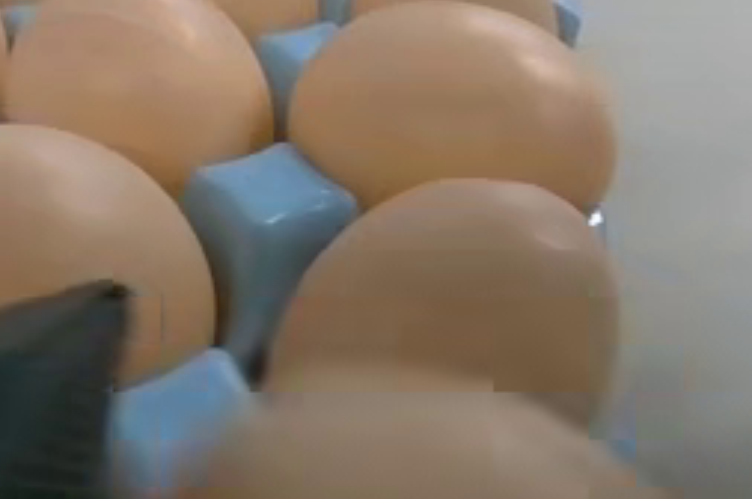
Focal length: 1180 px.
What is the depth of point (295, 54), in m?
0.20
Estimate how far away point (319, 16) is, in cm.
22.6
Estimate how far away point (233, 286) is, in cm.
16.3
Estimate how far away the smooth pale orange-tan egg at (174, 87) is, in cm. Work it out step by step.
Physical size ≈ 4.0 cm
Edge pixels: (32, 22), (272, 132)
Apparent size = √((272 − 32)² + (132 − 22)²) = 264 px
Depth = focal length × physical size / apparent size = 1180 × 4.0 / 264 = 17.9 cm
